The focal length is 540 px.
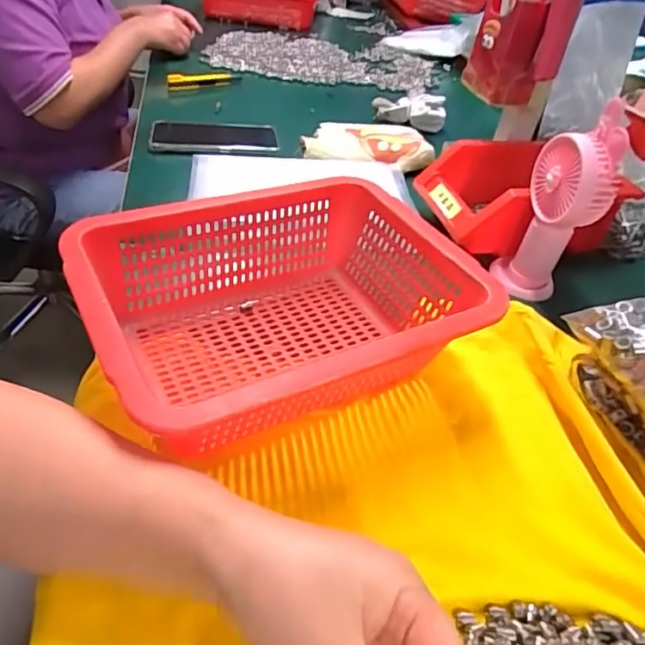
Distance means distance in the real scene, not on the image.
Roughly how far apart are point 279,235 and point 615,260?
0.377 m

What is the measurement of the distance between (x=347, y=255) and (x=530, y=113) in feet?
0.945

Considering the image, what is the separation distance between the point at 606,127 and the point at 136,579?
1.483 ft

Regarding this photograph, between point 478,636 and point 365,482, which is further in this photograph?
point 365,482

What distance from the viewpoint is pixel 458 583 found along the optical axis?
318mm

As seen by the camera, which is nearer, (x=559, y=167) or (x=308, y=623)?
(x=308, y=623)

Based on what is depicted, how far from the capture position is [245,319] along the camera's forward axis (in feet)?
1.442

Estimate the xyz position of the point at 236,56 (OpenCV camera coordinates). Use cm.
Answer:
(-16.5, -50.2, 99.5)

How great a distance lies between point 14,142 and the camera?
3.149 feet

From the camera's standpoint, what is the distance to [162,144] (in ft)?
2.170

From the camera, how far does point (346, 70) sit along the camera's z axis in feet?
3.345

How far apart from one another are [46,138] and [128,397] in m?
0.892

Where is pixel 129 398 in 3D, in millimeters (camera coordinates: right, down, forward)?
(-97, 38, 264)

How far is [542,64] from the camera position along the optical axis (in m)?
0.543

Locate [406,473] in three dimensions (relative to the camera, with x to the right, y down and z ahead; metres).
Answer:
(0.053, 0.098, 0.364)

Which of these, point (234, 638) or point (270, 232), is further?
point (270, 232)

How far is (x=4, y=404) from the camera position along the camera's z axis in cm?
27.7

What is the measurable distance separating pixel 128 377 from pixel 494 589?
233mm

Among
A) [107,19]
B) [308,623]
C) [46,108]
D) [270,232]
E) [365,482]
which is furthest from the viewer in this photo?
[107,19]

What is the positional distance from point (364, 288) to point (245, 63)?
27.27 inches

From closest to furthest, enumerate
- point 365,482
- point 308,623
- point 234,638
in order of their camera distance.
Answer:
point 308,623
point 234,638
point 365,482

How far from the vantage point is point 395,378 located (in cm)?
41.4

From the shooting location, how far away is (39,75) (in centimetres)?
76.8
